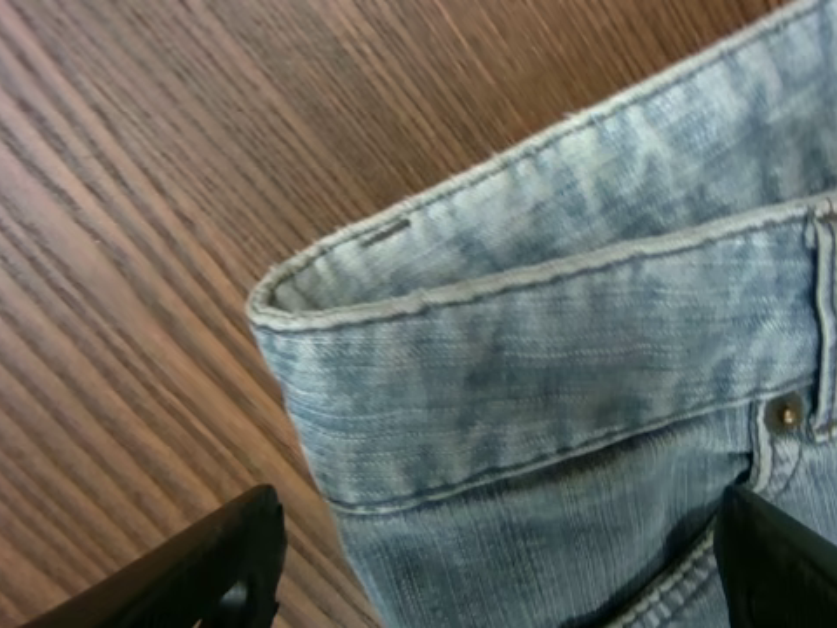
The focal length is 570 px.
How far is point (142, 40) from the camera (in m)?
0.105
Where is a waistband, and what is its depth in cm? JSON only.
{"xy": [564, 306], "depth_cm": 9.3}
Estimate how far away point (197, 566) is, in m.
0.070
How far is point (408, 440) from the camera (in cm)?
9.4
